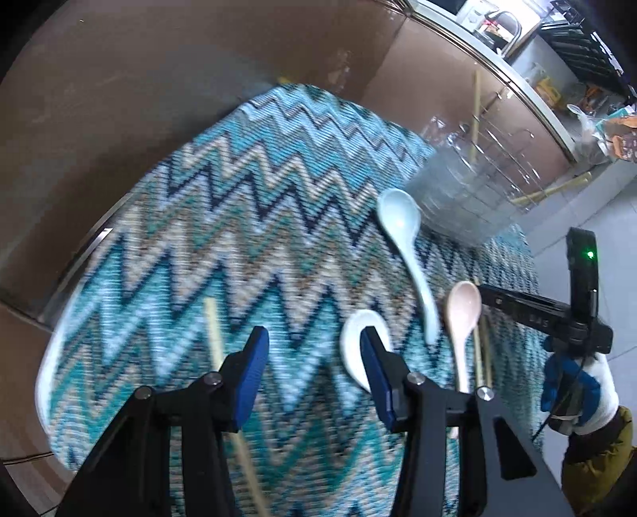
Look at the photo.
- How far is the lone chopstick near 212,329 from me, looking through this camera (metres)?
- 0.141 m.
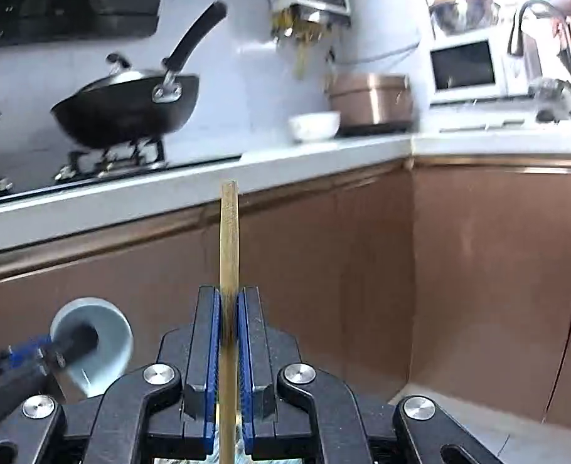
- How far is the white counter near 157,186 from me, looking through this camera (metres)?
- 0.473 m.
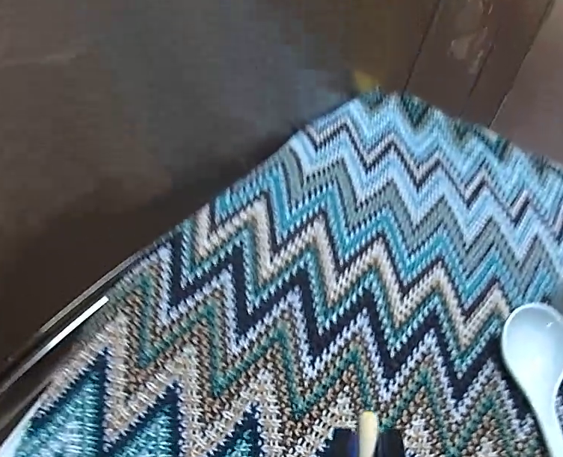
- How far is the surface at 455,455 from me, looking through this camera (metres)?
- 0.199 m.
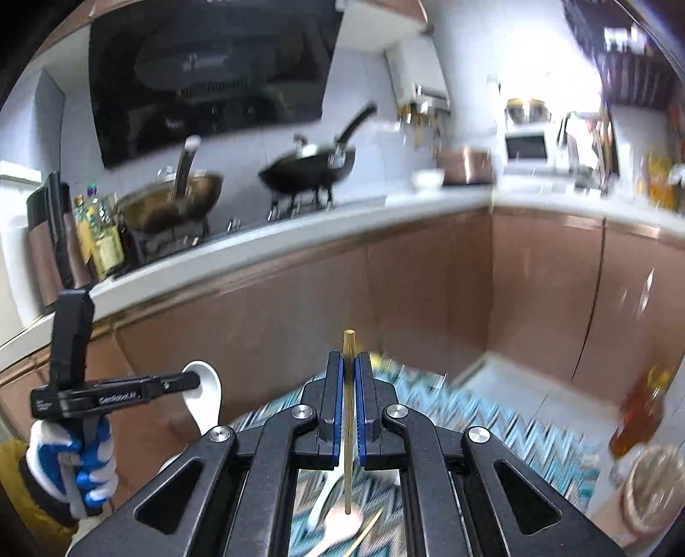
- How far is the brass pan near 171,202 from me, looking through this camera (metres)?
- 0.499 m.
